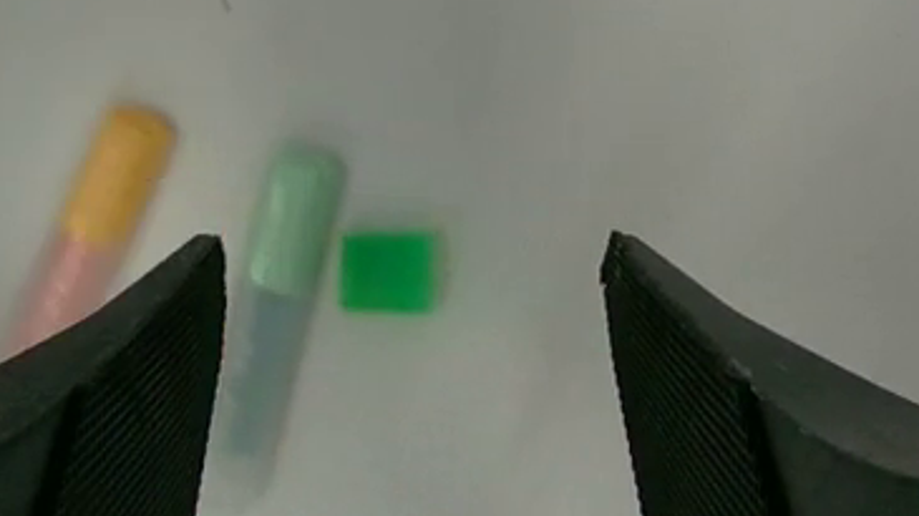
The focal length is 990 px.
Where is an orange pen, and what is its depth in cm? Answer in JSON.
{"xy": [129, 157], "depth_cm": 31.8}
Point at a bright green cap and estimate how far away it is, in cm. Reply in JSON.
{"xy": [303, 195], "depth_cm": 31.7}
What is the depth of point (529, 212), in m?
0.334
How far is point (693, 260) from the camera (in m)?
0.334
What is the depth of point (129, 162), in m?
0.318
